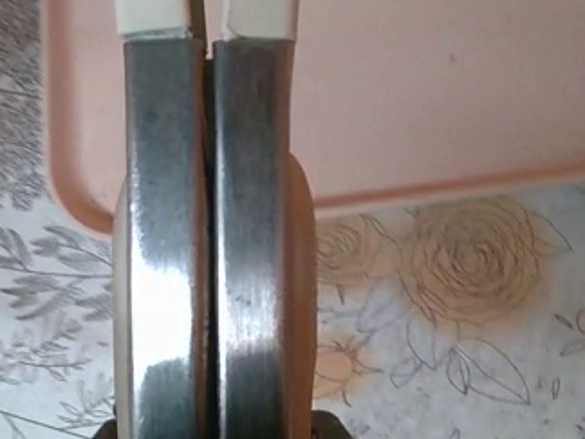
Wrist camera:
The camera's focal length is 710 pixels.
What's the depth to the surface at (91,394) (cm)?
Maybe 24 cm.
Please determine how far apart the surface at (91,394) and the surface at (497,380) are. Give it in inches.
About 5 in.
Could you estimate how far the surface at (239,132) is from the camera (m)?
Maybe 0.07 m.
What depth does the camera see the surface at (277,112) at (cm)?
It's 8 cm away.
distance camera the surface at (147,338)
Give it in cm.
8 cm or so.
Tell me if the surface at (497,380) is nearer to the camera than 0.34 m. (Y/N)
Y
